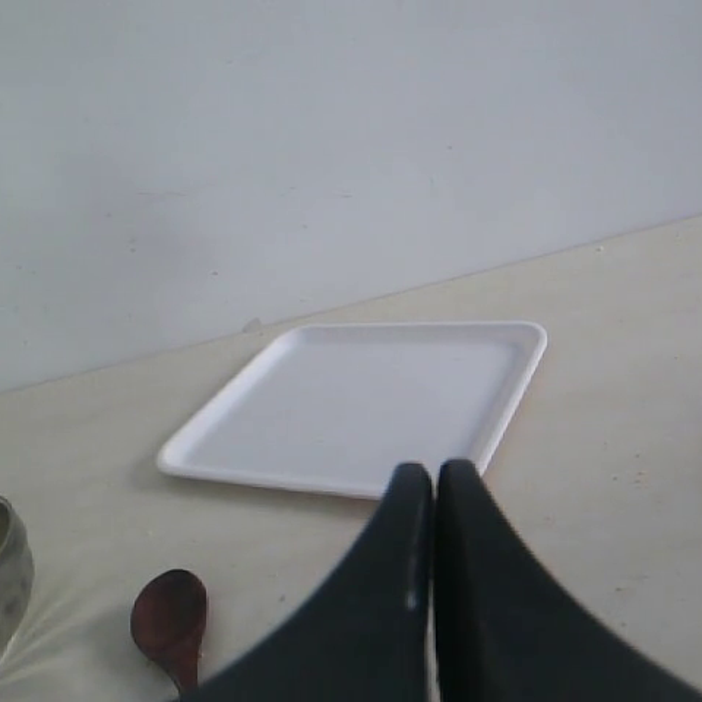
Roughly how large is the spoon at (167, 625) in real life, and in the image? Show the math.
True size: about 5.4 cm
Edges: (162, 667), (174, 569)
Size in pixels = sqrt((174 - 162)^2 + (667 - 569)^2) = 99 px
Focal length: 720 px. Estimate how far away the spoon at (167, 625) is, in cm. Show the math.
Distance = focal length * true size / size in pixels = 720 * 5.4 / 99 = 39.3 cm
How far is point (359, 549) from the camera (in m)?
0.087
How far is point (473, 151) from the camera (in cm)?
63.7
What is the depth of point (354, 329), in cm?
63.5
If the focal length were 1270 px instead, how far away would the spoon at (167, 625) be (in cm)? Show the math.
Distance = focal length * true size / size in pixels = 1270 * 5.4 / 99 = 69.3 cm
